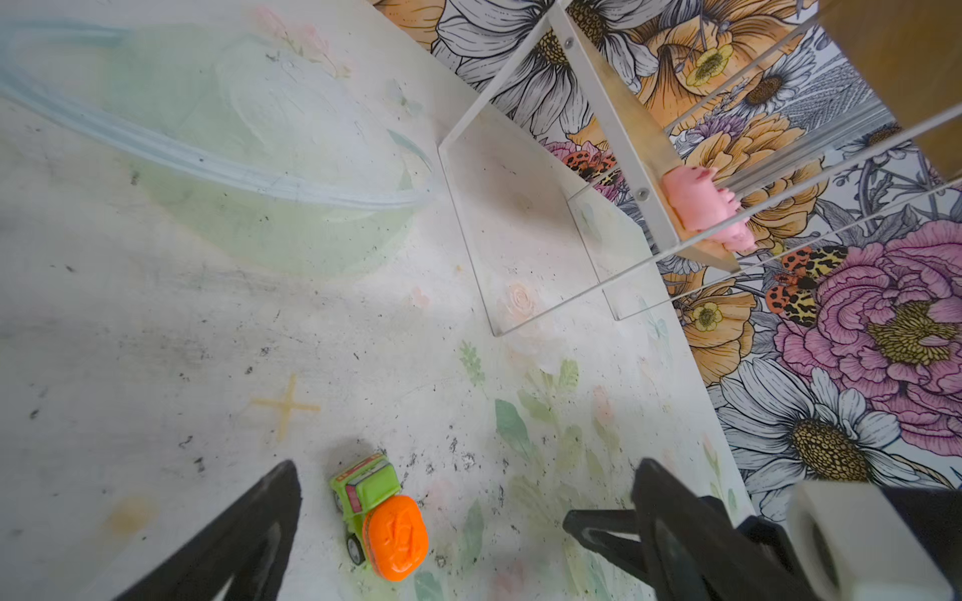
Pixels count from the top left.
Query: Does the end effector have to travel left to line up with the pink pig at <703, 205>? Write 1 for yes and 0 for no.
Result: 0
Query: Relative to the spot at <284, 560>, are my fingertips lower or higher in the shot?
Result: Higher
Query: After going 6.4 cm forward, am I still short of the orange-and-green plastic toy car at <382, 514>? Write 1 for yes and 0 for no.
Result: 0
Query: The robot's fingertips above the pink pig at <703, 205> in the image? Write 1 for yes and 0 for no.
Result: 0
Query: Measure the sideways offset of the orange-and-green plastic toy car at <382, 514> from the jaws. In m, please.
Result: Left: 0.038 m
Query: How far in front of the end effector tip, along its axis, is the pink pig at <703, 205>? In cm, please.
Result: 15.9 cm
